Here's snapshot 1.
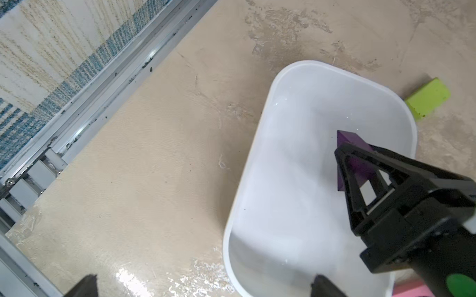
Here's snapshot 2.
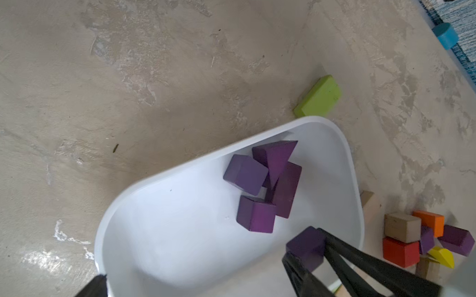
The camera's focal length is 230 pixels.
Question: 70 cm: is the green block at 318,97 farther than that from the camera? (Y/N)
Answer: N.

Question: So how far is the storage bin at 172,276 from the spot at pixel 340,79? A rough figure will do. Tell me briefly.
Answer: Looks like 30 cm.

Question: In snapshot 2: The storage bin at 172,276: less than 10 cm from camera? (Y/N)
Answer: N.

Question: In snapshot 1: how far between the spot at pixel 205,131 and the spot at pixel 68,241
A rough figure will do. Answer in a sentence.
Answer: I get 20 cm.

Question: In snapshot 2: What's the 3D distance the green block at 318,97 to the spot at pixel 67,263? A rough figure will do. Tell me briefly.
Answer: approx 31 cm

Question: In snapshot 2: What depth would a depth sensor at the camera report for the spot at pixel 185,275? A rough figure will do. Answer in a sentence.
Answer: The camera is 24 cm from the spot at pixel 185,275.

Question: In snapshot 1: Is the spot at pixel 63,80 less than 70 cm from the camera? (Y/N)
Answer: Y.

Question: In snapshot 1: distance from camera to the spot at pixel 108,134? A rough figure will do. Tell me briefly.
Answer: About 28 cm from the camera.

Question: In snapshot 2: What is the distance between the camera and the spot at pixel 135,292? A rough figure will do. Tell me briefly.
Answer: 20 cm, roughly.

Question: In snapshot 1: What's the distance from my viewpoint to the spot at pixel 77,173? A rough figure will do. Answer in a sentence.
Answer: It's about 26 cm away.

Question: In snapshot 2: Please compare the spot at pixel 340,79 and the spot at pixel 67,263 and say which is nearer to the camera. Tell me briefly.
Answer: The spot at pixel 67,263, it seems.

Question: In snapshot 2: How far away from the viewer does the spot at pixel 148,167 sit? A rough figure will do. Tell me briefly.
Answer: About 22 cm from the camera.

